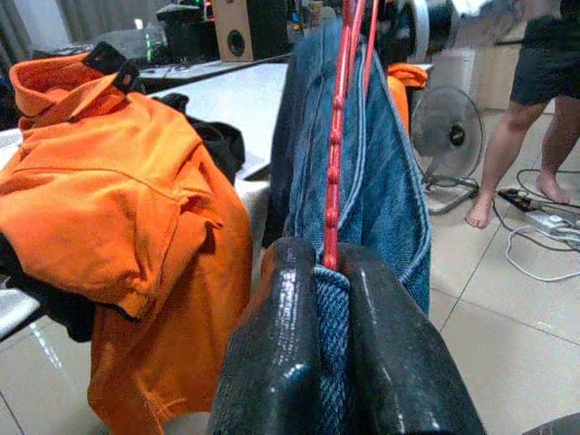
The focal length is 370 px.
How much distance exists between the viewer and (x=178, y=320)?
1.237 feet

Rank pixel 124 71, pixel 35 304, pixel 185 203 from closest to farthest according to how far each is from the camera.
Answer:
pixel 35 304
pixel 185 203
pixel 124 71

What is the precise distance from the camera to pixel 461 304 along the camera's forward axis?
3.899ft

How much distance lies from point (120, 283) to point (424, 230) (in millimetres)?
286

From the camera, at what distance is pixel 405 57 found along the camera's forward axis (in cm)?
34.7

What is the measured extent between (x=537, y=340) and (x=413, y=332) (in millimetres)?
1254

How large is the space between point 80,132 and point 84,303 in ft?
0.577

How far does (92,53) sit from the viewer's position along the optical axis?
1.460 feet

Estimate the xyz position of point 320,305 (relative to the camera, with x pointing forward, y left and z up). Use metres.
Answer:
(0.073, -0.005, -0.017)

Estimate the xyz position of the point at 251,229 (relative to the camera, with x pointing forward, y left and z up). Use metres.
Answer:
(0.476, 0.054, -0.012)

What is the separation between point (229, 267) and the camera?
16.37 inches

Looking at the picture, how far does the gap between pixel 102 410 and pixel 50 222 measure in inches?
8.74

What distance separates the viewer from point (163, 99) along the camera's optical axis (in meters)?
0.576

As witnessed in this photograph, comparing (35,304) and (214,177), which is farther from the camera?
(214,177)

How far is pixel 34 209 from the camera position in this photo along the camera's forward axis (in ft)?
0.982

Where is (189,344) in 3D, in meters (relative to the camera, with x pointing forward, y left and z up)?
(0.391, 0.110, -0.133)

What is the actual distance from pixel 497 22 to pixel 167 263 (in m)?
0.392

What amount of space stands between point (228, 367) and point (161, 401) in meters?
0.401

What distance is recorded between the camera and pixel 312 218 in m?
0.125

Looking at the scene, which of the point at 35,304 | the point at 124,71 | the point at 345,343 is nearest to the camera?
the point at 345,343

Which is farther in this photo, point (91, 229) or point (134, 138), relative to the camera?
point (134, 138)

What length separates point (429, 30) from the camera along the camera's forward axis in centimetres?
33.3

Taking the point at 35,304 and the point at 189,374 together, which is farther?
the point at 189,374
